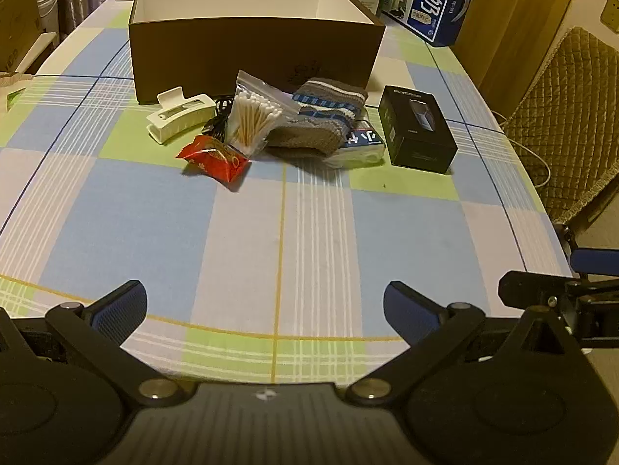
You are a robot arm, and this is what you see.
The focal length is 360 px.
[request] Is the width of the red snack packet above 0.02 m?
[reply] Yes
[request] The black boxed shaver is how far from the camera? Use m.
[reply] 0.416 m
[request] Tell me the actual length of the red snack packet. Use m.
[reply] 0.066 m
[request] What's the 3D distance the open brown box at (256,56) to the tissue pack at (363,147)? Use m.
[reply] 0.182 m
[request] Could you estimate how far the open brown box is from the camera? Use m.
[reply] 0.451 m
